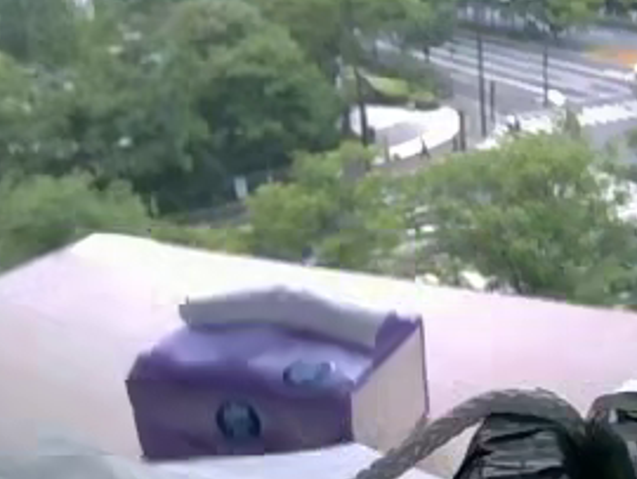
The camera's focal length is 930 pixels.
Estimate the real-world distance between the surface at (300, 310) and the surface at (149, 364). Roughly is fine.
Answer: Roughly 0.06 meters.
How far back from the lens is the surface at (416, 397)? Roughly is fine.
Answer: Roughly 0.38 meters.
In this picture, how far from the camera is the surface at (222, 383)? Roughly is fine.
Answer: Roughly 0.36 meters.
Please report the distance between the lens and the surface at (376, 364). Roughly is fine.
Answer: Roughly 0.36 meters.
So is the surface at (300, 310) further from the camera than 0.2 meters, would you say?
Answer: Yes.
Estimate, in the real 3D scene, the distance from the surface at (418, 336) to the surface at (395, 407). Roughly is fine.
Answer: Roughly 0.03 meters.
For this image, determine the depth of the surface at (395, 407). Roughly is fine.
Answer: Roughly 0.37 meters.
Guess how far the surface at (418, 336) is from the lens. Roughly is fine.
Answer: Roughly 0.37 meters.
